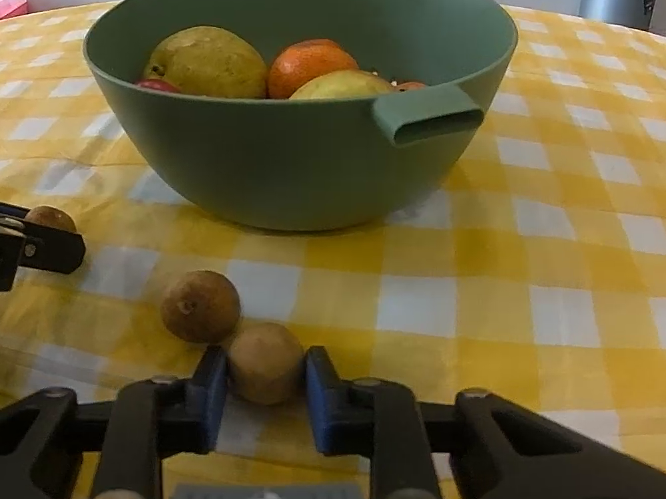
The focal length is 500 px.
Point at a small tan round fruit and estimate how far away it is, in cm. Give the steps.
Location: (202, 305)
Opposite edges: (160, 307), (240, 307)
Size in the image = 240 - 160 = 80 px
True size ≈ 2.7 cm
Distance from the camera = focal length · true size / size in the image = 500 · 2.7 / 80 = 16.9 cm
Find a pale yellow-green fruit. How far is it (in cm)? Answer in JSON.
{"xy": [206, 61], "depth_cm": 22.3}
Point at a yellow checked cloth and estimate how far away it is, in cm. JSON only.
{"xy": [605, 265], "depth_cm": 18.6}
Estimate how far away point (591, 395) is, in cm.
14.6
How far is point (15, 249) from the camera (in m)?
0.15
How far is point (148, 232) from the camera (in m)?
0.22
